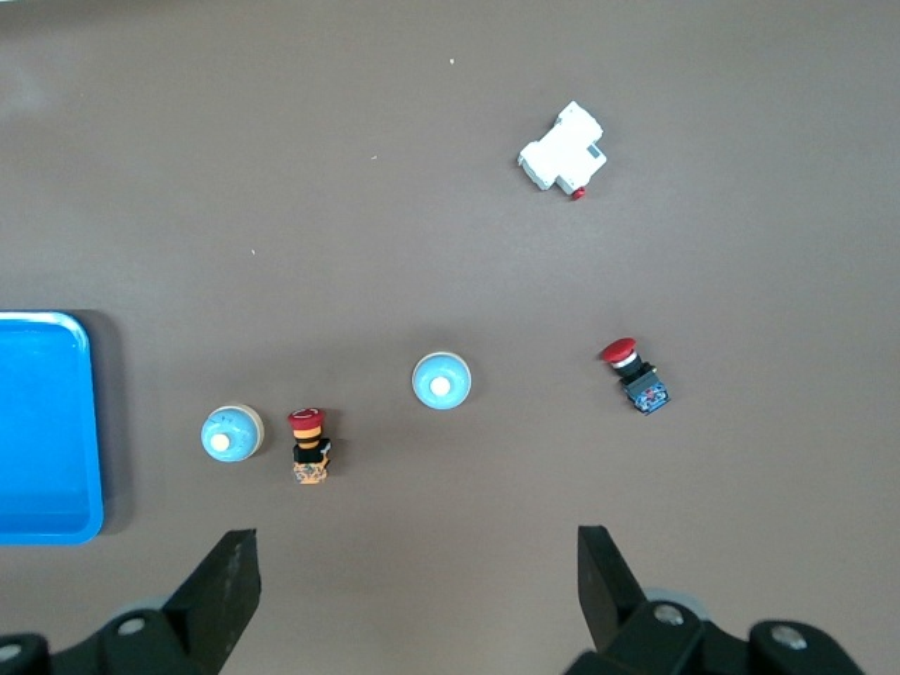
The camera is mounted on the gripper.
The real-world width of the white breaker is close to 0.084 m.
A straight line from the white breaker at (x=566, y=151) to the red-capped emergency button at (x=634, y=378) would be 0.246 m long.
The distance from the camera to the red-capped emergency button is 0.576 m.
